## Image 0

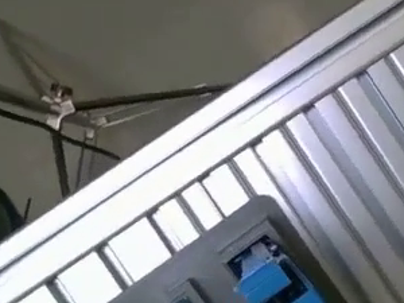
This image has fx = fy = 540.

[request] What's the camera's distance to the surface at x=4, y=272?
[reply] 35.1 centimetres
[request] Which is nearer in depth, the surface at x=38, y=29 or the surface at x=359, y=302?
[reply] The surface at x=359, y=302
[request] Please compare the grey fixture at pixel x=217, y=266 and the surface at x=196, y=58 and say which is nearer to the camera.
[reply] The grey fixture at pixel x=217, y=266
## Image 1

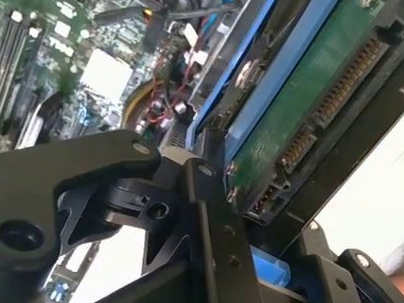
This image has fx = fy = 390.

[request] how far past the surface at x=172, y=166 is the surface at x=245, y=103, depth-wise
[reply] 2.5 centimetres
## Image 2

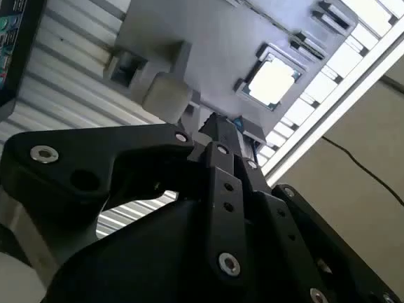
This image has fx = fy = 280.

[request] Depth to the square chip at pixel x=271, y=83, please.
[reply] 32.4 centimetres
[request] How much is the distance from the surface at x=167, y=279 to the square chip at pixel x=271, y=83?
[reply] 29.5 centimetres
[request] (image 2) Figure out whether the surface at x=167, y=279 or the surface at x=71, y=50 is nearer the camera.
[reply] The surface at x=167, y=279
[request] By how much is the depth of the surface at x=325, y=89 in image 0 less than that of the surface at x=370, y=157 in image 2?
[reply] 117.5 centimetres
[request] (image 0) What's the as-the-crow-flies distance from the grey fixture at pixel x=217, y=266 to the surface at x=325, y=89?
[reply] 13.3 centimetres
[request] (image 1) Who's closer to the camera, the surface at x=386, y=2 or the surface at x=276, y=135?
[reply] The surface at x=386, y=2
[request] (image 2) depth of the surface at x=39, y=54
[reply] 32.2 centimetres
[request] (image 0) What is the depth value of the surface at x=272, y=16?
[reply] 119.1 centimetres
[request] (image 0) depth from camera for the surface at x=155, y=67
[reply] 119.8 centimetres
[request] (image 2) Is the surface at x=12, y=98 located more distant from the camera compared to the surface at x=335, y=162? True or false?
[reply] False
